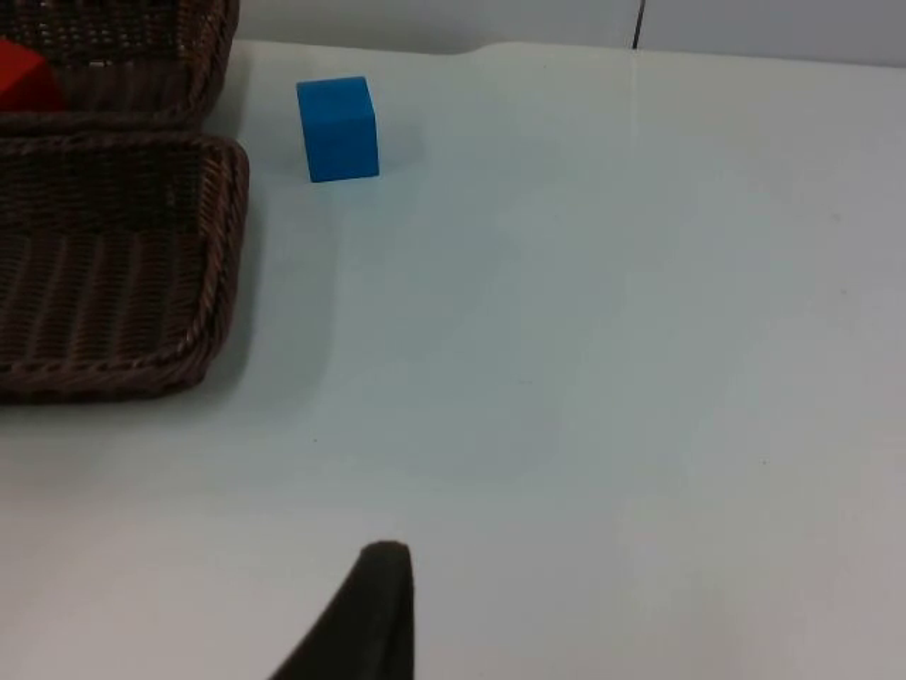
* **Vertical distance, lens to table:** 384 millimeters
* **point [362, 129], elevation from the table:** 42 millimeters
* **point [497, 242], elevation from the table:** 0 millimeters
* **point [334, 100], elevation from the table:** 51 millimeters
